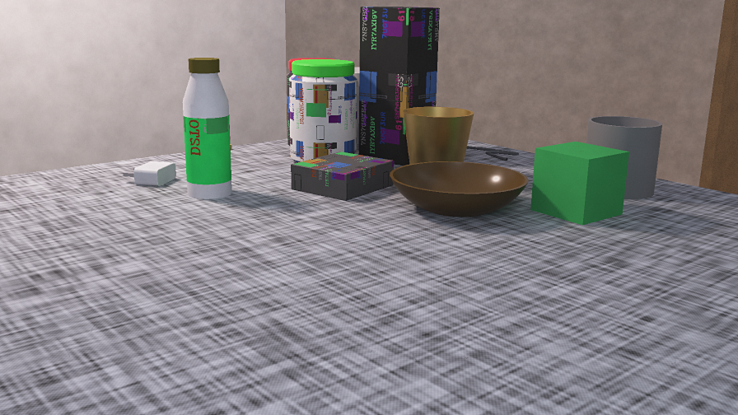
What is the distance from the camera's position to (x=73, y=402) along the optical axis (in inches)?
15.09

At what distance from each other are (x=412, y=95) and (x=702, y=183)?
1995mm

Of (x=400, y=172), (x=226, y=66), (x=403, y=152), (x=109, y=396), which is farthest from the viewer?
(x=226, y=66)

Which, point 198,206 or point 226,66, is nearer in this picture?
point 198,206

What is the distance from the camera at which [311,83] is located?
87.5 cm

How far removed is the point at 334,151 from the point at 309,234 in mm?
260

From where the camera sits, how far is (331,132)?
2.925ft

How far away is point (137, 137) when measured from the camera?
4.175 feet

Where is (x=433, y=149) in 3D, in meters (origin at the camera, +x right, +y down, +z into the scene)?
(0.070, -0.063, 0.818)

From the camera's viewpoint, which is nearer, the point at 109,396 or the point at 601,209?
the point at 109,396

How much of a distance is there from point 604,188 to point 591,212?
0.026 meters

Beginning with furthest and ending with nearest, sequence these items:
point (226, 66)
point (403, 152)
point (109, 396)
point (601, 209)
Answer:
point (226, 66)
point (403, 152)
point (601, 209)
point (109, 396)

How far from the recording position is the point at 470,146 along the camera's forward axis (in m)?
1.047

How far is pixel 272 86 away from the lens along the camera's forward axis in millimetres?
1425

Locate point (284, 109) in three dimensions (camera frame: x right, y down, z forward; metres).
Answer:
(-0.163, -0.189, 1.455)

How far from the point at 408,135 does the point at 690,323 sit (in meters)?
0.415

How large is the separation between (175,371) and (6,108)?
2.855ft

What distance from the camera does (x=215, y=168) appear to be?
0.755m

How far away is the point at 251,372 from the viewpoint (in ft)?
1.364

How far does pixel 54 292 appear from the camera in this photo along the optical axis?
52.1cm

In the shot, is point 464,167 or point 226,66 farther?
point 226,66

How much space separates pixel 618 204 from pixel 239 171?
1.389ft

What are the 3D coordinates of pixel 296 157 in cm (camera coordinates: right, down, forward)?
(-8.7, -6.0, 91.2)
